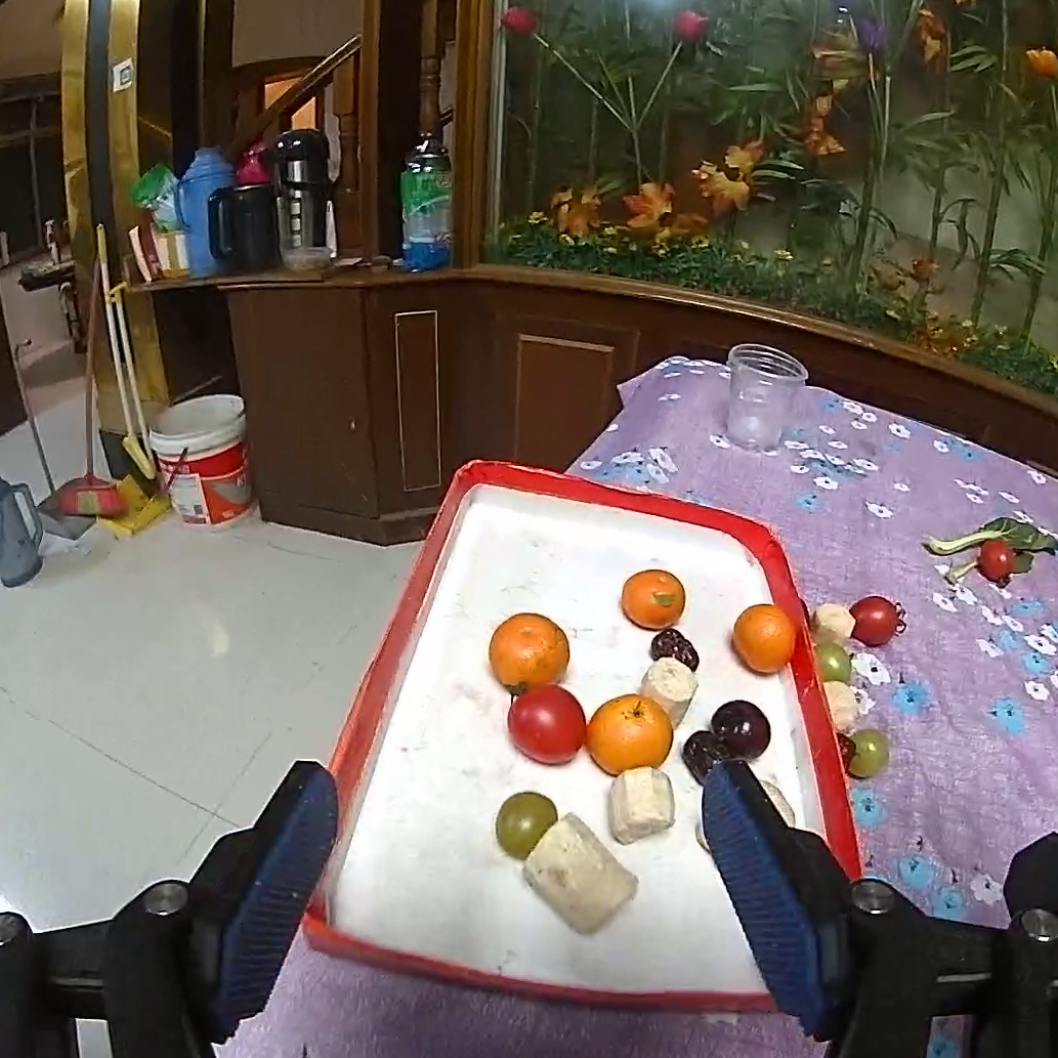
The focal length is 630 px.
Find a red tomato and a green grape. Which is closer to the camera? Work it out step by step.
Red tomato: at (546, 723), depth ≈ 25.3 cm
Green grape: at (525, 826), depth ≈ 22.0 cm
Compare the depths: 22.0 < 25.3
Closer to the camera: green grape
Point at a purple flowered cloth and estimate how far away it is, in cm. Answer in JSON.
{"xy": [1012, 672], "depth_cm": 33.2}
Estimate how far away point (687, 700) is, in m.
0.27
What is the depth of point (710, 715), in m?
0.30
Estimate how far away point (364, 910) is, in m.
0.21
